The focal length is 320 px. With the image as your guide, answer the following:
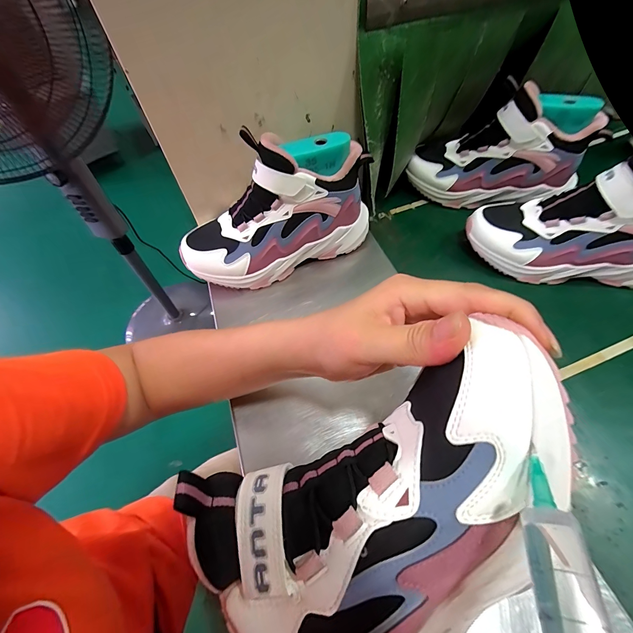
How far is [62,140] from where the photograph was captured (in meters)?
0.577

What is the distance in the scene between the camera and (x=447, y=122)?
1.508 ft

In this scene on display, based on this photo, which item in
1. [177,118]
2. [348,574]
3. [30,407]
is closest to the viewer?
[348,574]

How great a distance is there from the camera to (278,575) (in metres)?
0.149

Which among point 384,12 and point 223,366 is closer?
point 223,366

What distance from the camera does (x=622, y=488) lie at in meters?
0.299

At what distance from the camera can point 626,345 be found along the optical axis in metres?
0.372

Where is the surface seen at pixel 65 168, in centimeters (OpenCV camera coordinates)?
(-53.4, -31.7, 65.5)

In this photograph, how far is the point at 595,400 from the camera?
0.339 m

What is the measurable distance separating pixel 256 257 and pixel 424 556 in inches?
12.54

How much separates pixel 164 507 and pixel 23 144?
0.670m

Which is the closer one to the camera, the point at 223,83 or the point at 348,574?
the point at 348,574

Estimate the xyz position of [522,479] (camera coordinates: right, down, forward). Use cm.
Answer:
(7.9, 6.3, 12.9)

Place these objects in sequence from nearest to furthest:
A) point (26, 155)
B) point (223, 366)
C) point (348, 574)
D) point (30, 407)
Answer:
point (348, 574)
point (30, 407)
point (223, 366)
point (26, 155)

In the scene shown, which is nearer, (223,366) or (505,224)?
(223,366)

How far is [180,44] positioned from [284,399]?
0.300m

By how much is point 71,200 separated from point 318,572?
949 millimetres

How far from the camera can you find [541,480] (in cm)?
12.2

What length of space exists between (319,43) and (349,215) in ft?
0.575

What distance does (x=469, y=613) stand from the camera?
0.506 feet

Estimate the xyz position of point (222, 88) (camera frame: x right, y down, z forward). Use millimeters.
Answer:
(-90, -218, 293)

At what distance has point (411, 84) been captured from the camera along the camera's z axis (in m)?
0.364

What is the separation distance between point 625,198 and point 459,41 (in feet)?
0.810
